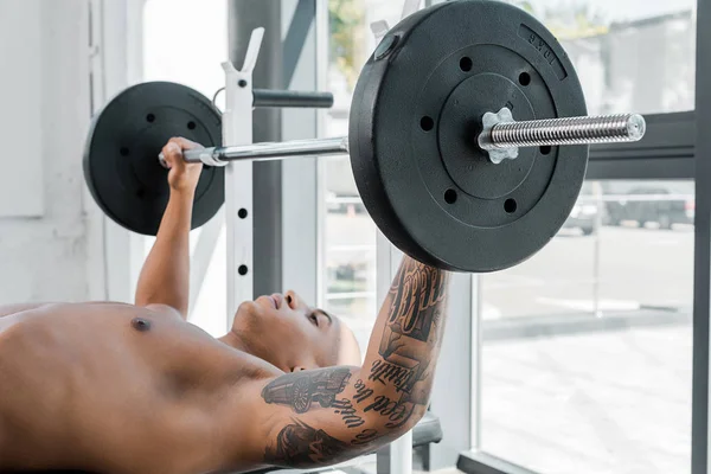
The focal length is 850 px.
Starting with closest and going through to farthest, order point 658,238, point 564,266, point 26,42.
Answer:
point 658,238, point 564,266, point 26,42

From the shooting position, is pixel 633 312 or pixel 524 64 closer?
pixel 524 64

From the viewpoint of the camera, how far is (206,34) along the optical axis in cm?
292

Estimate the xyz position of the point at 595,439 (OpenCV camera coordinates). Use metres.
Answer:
(0.69, 0.58, 2.46)

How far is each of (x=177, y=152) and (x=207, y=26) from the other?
947 millimetres

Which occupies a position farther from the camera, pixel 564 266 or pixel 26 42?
pixel 26 42

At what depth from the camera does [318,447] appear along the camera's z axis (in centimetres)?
122

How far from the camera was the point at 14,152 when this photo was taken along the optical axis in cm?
294

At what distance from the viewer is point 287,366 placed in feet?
5.67

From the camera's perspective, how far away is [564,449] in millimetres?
2525

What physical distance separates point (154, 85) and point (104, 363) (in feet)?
3.46

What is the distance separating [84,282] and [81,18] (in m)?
0.96

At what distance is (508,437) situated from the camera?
8.79ft

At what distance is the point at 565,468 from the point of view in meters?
2.49

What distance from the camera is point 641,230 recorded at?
7.14 feet

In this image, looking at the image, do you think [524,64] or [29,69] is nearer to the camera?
[524,64]

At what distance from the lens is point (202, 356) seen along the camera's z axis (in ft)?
4.71

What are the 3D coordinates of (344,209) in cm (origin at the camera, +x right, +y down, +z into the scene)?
(-4, -9, 288)

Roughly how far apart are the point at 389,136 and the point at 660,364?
1.56m

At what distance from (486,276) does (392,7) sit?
910 millimetres

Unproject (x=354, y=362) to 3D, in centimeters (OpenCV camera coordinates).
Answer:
(0, 26, 178)

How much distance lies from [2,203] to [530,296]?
180cm

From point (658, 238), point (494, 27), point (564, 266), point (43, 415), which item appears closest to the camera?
point (494, 27)
